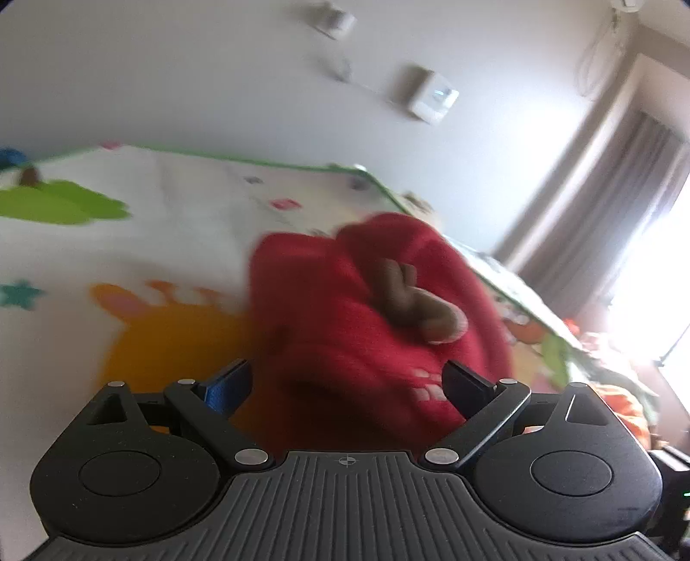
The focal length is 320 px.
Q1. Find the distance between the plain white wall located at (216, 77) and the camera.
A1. approx. 61.8 cm

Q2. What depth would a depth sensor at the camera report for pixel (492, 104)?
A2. approx. 99.8 cm

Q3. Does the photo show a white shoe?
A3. no

